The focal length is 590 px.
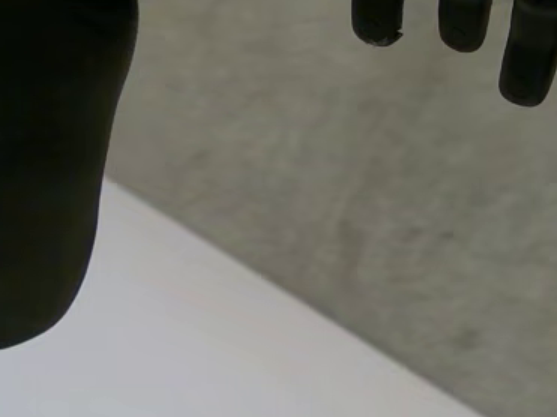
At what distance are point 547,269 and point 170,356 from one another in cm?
40.1

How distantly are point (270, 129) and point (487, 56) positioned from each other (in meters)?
0.279

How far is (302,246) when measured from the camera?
2.483ft

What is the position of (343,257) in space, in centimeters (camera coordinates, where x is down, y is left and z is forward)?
(6.1, -8.1, 73.0)

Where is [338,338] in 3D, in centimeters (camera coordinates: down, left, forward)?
(15.4, -7.1, 69.2)

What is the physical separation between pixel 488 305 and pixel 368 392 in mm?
171

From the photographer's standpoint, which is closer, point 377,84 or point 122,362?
point 122,362

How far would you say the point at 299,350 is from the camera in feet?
2.086

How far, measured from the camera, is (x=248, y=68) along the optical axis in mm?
779

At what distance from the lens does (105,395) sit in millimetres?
467

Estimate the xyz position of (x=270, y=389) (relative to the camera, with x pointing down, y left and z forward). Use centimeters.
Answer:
(17.0, 0.7, 55.2)

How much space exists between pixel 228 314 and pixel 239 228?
0.173 m

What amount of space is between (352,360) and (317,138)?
0.272 metres

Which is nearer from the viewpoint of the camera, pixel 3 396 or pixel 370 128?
pixel 3 396

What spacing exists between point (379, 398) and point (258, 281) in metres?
0.229

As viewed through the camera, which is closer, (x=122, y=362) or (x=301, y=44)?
(x=122, y=362)

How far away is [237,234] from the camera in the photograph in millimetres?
802

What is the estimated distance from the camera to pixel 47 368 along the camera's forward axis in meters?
0.472

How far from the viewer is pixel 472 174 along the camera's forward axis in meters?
0.647

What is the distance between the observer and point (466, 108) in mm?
647

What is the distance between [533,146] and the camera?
61.3 centimetres
